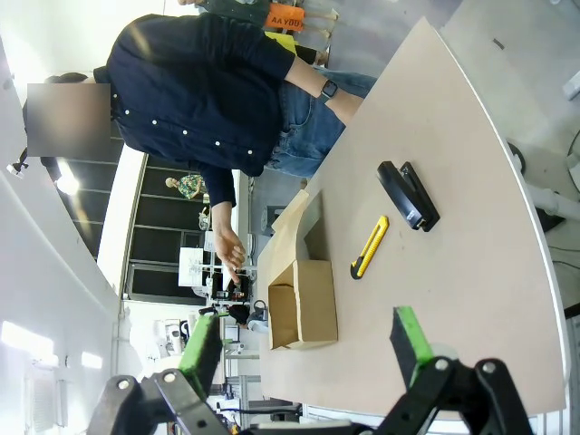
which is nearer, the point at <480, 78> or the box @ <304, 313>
The nearer one is the box @ <304, 313>.
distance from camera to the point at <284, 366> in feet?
3 ft from the camera.
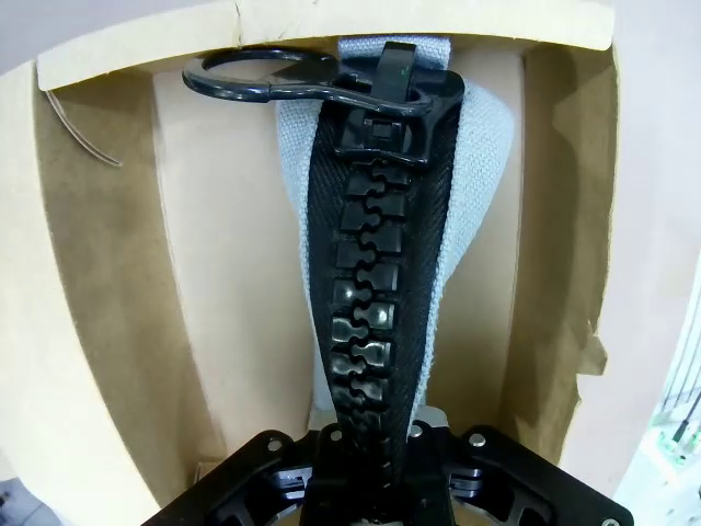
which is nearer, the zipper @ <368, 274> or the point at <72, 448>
The nearer one is the zipper @ <368, 274>.
